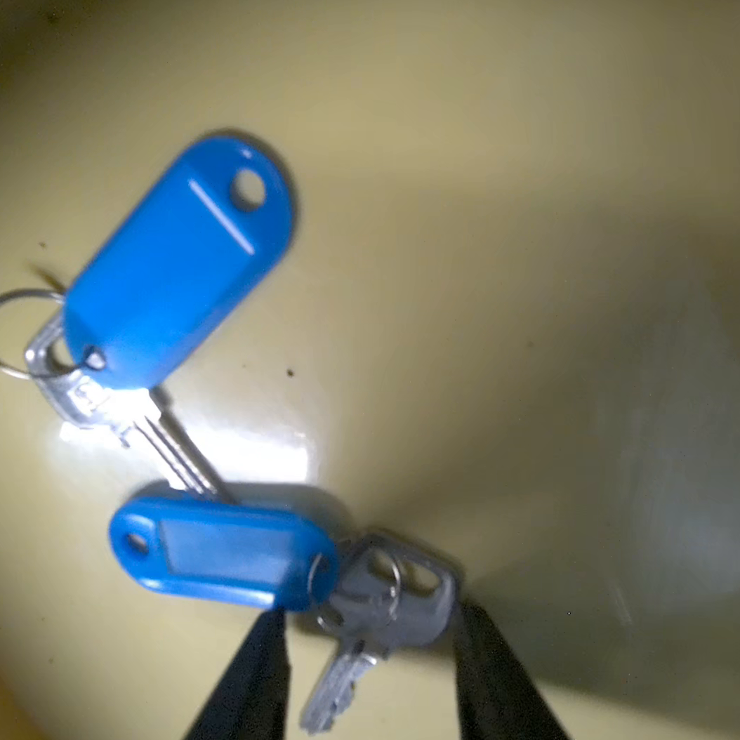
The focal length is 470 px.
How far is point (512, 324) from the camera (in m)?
0.08
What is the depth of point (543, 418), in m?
0.09
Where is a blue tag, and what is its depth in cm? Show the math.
Location: (194, 248)
Edges: (101, 353), (270, 160)
Span in the image = sqrt((270 - 101)^2 + (353 - 160)^2) = 257 px
Real span ≈ 4.6 cm
Distance from the camera = focal length * real span / span in the image = 470 * 4.6 / 257 = 8.4 cm
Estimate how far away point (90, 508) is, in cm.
10.8
